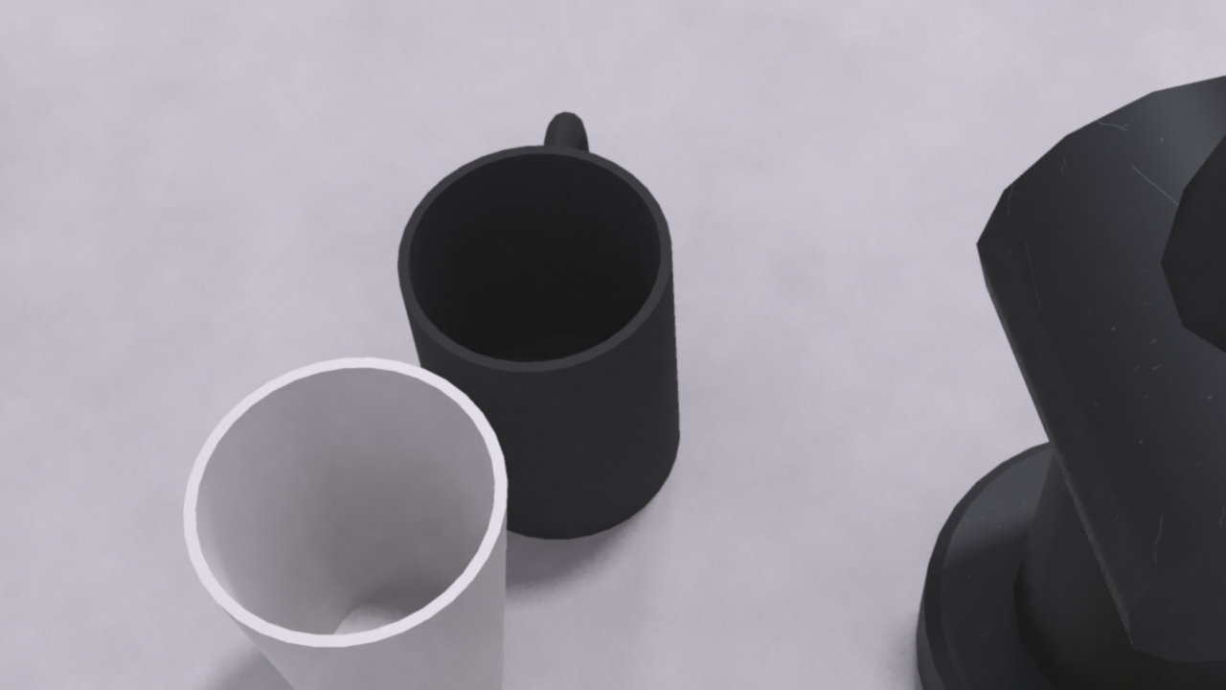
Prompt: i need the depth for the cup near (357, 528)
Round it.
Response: Approximately 55 cm.

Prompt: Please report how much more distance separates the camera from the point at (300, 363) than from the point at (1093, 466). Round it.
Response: The point at (300, 363) is 22 cm farther back.

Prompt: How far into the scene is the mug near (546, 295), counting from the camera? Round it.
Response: Looks like 60 cm.

